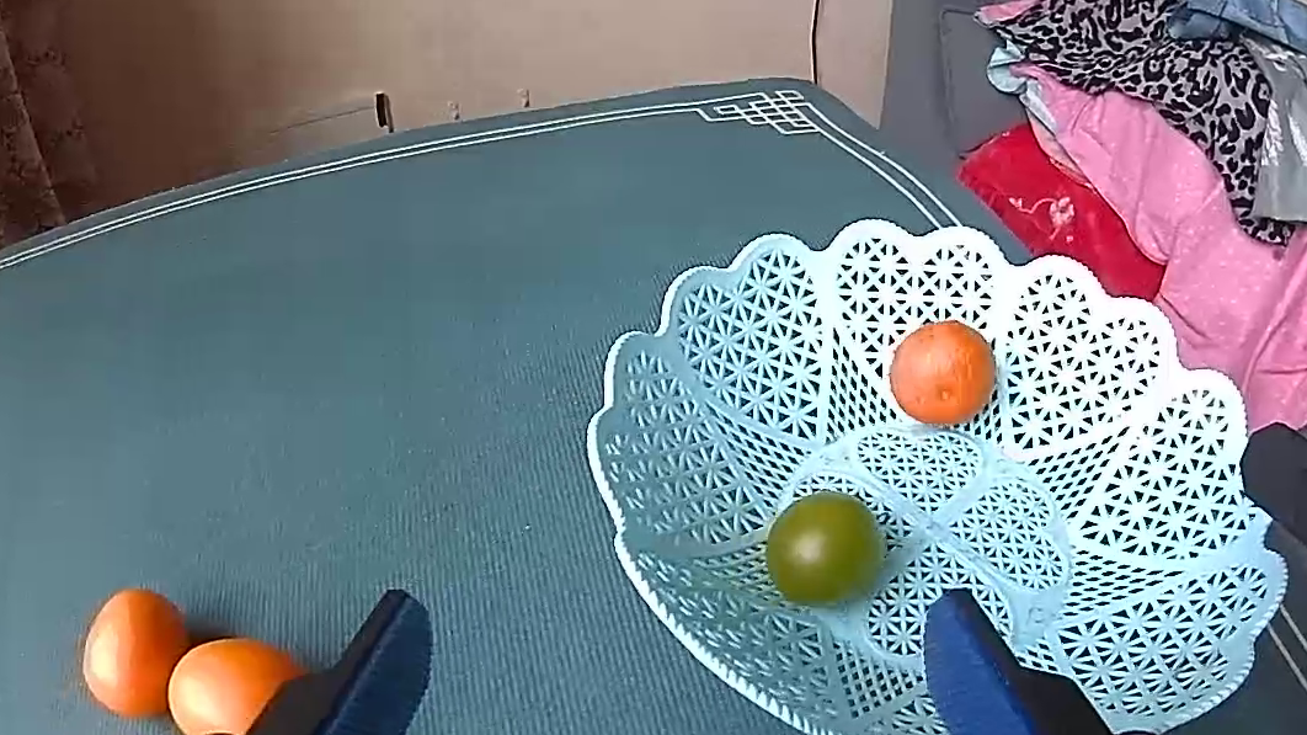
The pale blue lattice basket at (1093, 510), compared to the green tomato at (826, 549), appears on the right side in the image.
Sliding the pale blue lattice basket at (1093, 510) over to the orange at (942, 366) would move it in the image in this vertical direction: up.
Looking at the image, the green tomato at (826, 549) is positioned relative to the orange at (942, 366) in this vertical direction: down.
